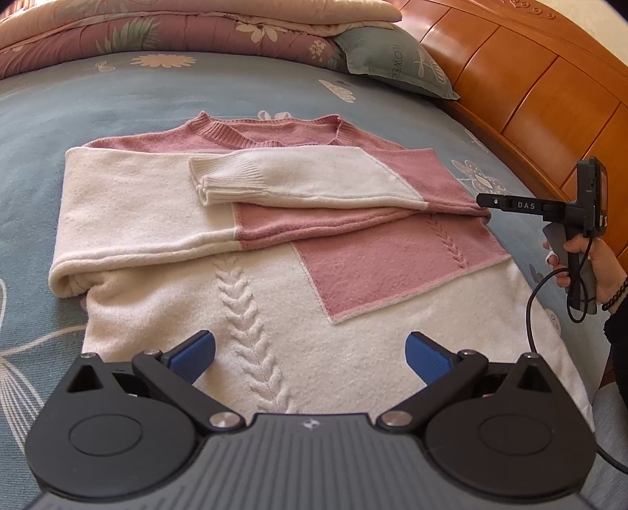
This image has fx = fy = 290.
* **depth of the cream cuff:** 214 millimetres.
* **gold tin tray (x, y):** No gold tin tray in view.
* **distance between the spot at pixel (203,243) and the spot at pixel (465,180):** 466 millimetres.
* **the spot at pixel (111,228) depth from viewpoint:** 163 millimetres.
